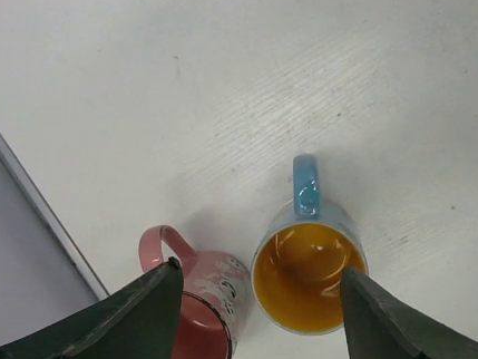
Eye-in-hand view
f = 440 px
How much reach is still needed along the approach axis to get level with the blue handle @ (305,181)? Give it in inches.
5.5

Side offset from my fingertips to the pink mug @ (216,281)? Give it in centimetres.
left: 4.2

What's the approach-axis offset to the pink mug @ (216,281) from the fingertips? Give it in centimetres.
10.8

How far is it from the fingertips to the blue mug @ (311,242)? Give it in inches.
10.2

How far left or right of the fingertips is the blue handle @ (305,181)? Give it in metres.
right: 0.026

